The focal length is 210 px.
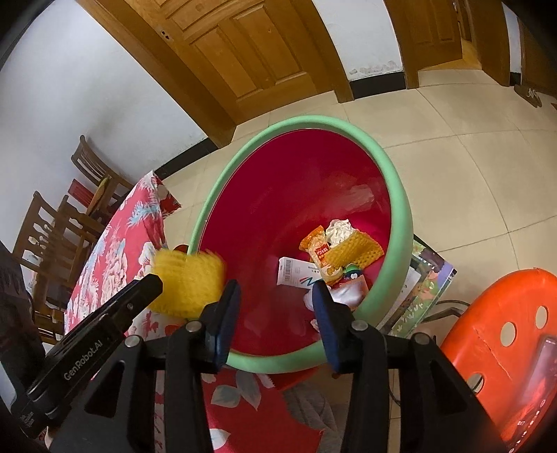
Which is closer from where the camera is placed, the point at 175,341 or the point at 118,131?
the point at 175,341

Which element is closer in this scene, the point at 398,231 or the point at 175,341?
the point at 175,341

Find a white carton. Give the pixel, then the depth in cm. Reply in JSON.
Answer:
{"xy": [296, 274], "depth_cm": 36.4}

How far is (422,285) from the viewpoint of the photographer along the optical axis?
0.302m

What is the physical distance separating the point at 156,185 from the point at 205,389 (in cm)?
39.0

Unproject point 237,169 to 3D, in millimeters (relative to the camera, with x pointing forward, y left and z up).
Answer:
(267, 51, 80)

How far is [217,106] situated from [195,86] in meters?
0.241

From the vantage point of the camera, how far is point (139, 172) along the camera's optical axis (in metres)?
1.632

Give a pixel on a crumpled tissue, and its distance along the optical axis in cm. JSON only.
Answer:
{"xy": [339, 232], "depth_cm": 37.2}

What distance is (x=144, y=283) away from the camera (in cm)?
13.7

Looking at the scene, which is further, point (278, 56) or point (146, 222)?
point (278, 56)

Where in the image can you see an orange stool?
(505, 314)

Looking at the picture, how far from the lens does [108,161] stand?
4.775 feet

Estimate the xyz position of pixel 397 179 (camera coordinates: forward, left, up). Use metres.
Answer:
(0.127, -0.083, 0.035)

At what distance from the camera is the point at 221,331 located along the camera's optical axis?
0.251 feet

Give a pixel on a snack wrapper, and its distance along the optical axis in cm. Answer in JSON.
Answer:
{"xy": [319, 251], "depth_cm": 37.3}

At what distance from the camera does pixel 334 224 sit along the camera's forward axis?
0.381 m

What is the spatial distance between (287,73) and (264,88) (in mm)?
193

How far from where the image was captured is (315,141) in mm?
216

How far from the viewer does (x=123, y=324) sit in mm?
94

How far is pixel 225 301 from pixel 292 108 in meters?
1.440
